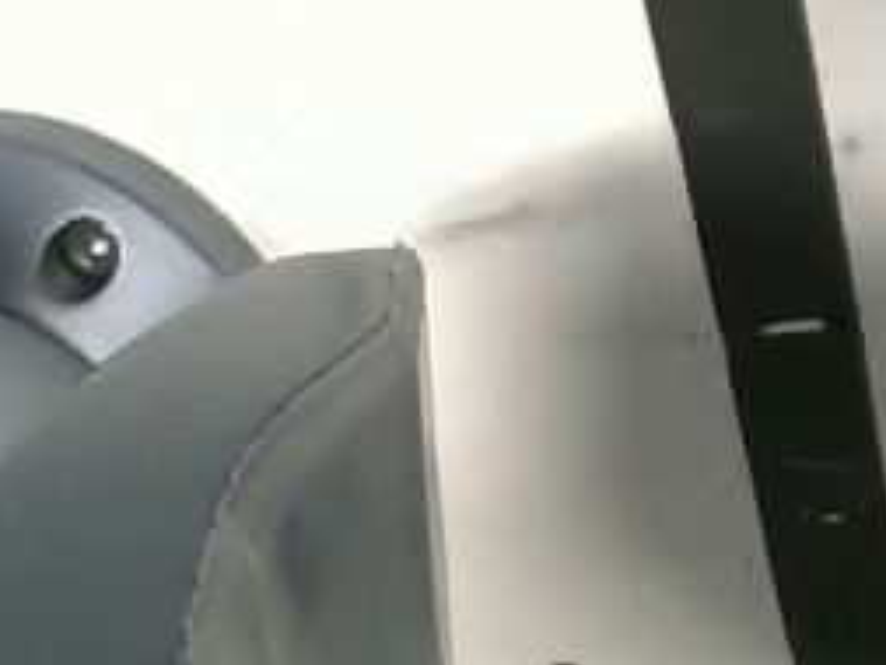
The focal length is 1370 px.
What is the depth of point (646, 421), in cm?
21.4
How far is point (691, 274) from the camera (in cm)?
20.0
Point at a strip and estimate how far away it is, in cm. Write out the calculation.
Position in the image: (747, 215)
Opposite edges: (696, 229), (837, 200)
Apparent size = √((837 - 696)² + (229 - 200)²) = 144 px
True size ≈ 2.0 cm
Distance from the camera = focal length × true size / apparent size = 1370 × 2.0 / 144 = 19.0 cm
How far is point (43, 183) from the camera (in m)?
0.21
